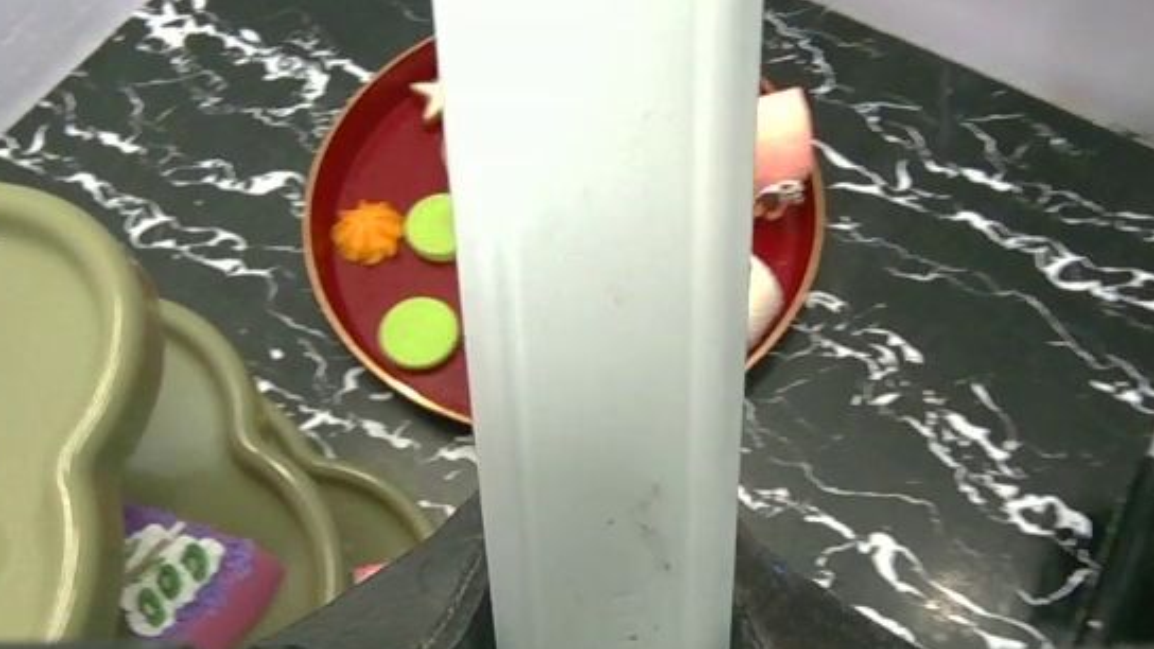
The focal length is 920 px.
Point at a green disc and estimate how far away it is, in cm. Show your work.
Pixel: (418, 331)
Opposite edges: (418, 297), (418, 370)
Apparent size = 370 - 297 = 73 px
Real size: about 4.3 cm
Depth = focal length * real size / apparent size = 920 * 4.3 / 73 = 54.2 cm
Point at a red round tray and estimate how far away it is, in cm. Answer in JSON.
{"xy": [380, 162], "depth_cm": 57.6}
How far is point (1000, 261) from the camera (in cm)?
55.3
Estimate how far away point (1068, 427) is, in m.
0.51
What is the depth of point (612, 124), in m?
0.06
